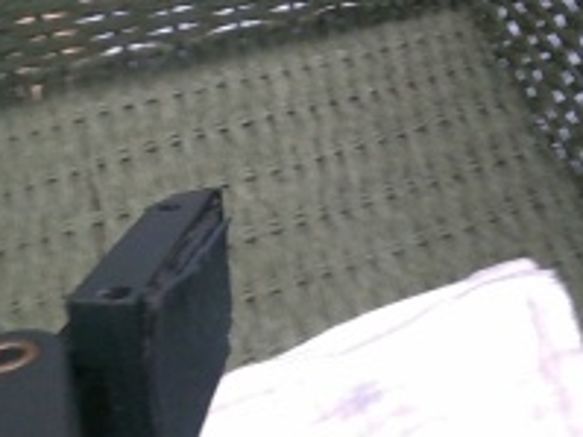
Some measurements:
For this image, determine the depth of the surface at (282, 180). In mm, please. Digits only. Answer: 271
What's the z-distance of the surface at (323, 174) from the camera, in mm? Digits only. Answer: 271
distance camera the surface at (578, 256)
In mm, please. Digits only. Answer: 241
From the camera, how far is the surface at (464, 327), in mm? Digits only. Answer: 201
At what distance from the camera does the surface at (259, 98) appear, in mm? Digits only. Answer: 295
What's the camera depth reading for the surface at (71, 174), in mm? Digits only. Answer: 280
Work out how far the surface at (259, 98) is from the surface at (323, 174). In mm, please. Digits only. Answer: 51
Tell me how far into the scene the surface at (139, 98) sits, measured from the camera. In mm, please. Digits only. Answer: 299
